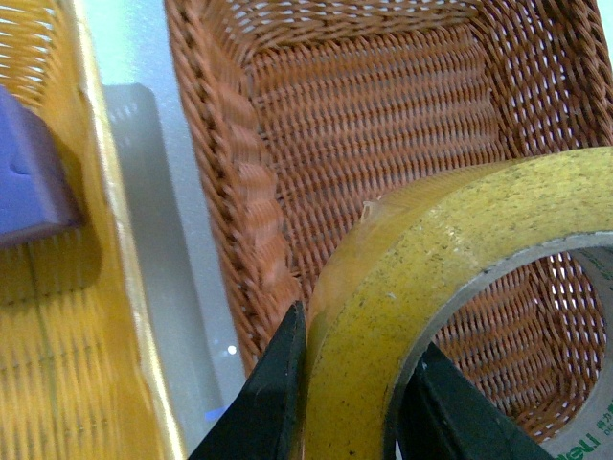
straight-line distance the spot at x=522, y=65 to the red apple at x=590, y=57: not found
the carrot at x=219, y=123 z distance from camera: no carrot in this image
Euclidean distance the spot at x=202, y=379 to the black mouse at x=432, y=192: not in frame
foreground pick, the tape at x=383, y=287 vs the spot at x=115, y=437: the tape at x=383, y=287
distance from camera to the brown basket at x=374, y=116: 9.8 inches
